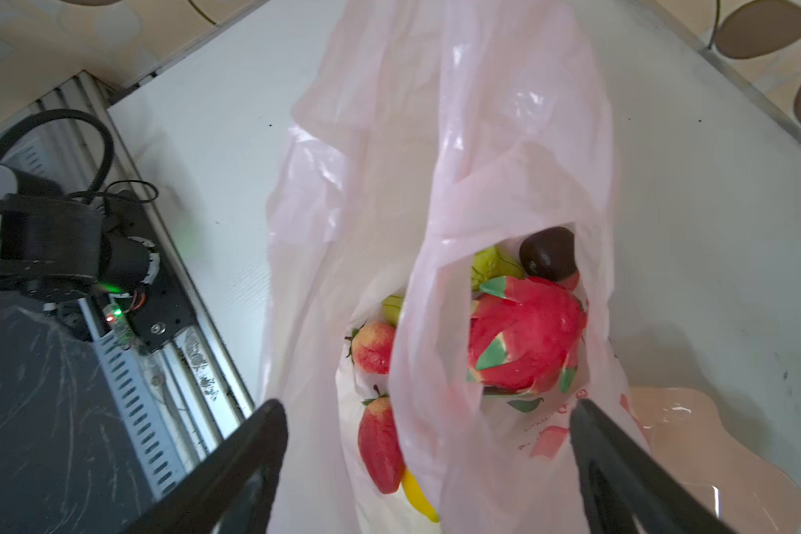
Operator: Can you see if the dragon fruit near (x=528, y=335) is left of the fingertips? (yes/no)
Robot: No.
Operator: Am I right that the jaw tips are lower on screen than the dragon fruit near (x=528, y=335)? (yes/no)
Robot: Yes.
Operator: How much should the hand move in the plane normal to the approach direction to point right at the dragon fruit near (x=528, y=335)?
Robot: Right by 89 mm / down by 111 mm.
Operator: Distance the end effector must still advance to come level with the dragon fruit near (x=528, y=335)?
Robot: Approximately 154 mm.
